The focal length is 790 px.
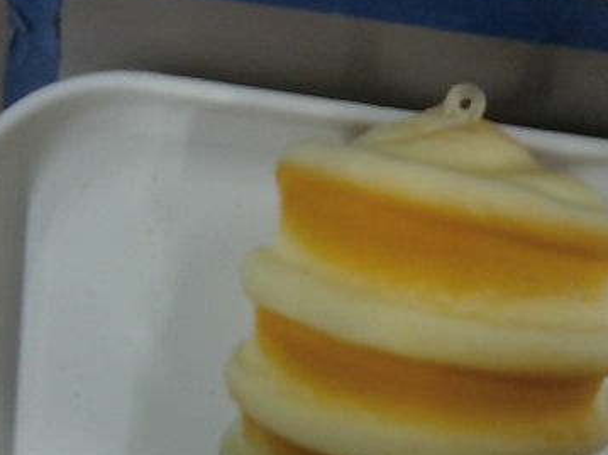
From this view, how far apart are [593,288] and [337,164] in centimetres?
4.3

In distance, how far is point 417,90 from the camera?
0.474 ft

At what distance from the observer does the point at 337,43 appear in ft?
0.47

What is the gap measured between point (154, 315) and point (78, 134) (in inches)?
1.45

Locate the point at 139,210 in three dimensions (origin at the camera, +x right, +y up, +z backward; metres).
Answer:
(-0.031, 0.003, -0.149)

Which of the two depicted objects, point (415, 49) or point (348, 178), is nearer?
point (348, 178)

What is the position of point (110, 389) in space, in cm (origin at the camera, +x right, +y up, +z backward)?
(-3.8, -3.2, -15.6)

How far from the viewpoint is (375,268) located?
0.11m

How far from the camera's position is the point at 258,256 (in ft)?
0.40

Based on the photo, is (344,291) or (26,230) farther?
(26,230)

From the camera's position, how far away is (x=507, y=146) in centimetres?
11.9

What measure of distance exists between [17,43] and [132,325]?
5.7 centimetres

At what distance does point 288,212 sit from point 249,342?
0.88 inches

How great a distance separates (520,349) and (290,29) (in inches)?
2.83

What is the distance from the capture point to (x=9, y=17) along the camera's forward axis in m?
0.15

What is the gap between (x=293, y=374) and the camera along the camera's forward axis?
0.12 m

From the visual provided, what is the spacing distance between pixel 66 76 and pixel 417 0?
0.07 metres

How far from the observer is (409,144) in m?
0.12

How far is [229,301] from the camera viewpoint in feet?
0.50

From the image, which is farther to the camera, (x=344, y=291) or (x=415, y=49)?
(x=415, y=49)

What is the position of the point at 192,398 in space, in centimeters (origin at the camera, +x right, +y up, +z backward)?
(-2.2, -3.4, -15.5)
